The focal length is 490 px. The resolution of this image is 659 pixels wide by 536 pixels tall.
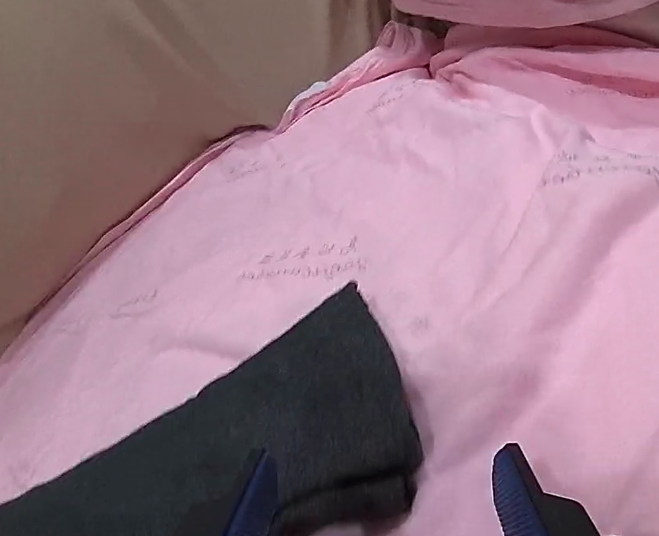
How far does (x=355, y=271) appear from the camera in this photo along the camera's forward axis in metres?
0.265

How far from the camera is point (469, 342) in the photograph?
0.170 meters

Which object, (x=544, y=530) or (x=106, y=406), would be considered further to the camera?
(x=106, y=406)

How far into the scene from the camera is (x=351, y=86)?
515mm

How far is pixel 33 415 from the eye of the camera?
446mm

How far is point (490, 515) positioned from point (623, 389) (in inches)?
2.11

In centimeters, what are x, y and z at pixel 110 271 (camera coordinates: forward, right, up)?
(59.8, -28.9, 0.3)

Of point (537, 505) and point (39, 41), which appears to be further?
point (39, 41)

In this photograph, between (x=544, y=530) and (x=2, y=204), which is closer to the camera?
(x=544, y=530)

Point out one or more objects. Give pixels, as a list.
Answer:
- pants (305, 406)

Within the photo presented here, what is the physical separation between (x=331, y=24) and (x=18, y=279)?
55.8 centimetres

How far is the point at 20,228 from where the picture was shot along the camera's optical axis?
58.0 centimetres

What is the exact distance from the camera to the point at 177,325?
35.5 centimetres

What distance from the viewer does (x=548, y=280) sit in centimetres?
16.2

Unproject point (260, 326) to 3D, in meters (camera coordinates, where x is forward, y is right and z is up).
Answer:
(0.282, -0.041, -0.033)

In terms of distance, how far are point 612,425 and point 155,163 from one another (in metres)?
0.622

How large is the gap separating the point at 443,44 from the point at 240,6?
0.778 ft

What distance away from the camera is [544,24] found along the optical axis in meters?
0.313
